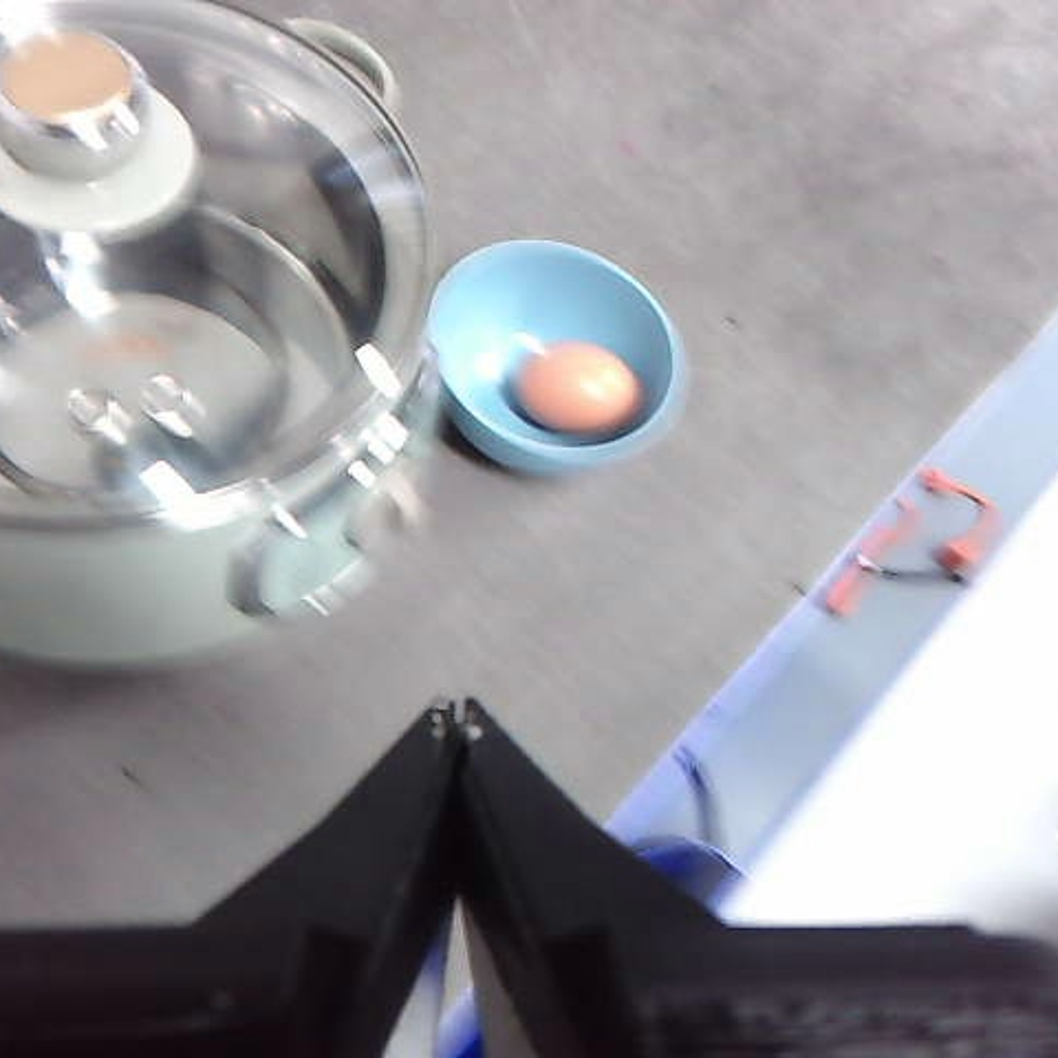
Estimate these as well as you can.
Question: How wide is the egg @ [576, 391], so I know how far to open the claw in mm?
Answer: 62

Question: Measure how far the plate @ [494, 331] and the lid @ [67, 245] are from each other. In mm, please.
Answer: 226

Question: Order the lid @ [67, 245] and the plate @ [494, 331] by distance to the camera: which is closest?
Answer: lid

